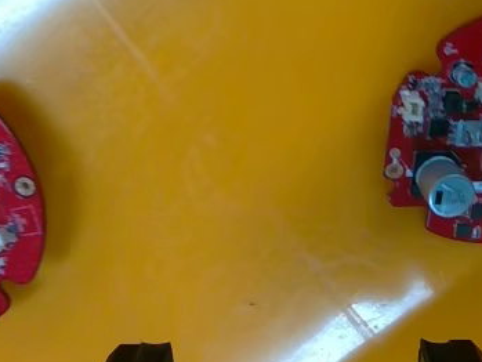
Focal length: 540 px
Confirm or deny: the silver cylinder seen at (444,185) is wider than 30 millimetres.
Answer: no
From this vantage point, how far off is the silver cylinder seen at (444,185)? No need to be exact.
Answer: around 0.18 metres
